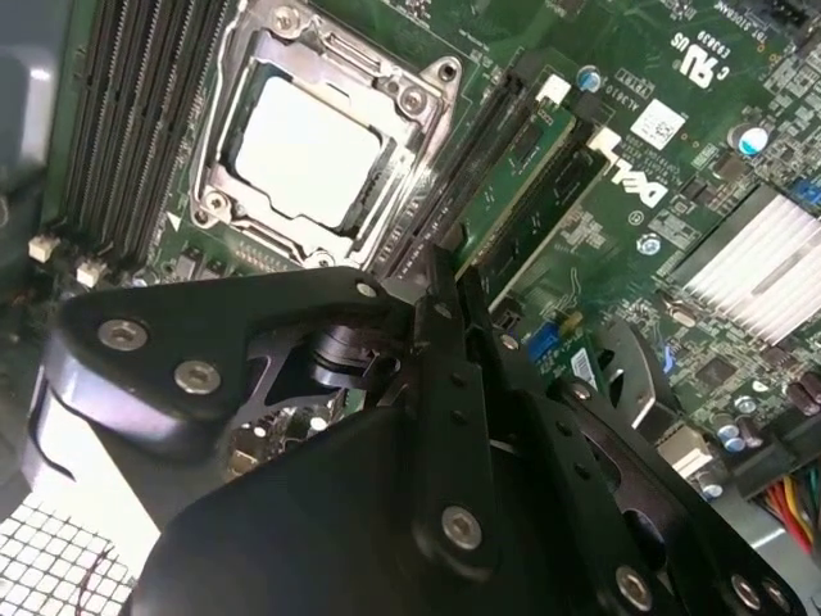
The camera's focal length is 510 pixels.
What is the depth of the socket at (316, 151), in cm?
18.3
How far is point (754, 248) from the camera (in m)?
0.163
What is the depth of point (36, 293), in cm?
23.1
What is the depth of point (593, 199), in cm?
17.8
